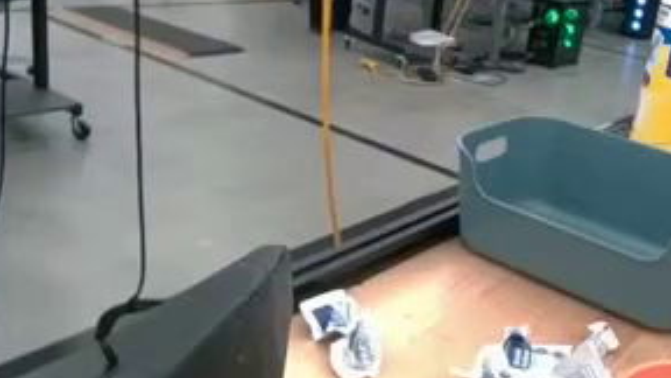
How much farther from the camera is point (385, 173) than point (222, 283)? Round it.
Roughly 2.7 metres
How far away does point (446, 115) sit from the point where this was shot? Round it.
Roughly 3.5 metres
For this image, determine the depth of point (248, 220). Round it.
Roughly 2.4 metres
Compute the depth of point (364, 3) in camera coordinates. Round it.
Roughly 4.8 metres
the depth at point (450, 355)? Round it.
Roughly 0.4 metres
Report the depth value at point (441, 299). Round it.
Roughly 0.5 metres
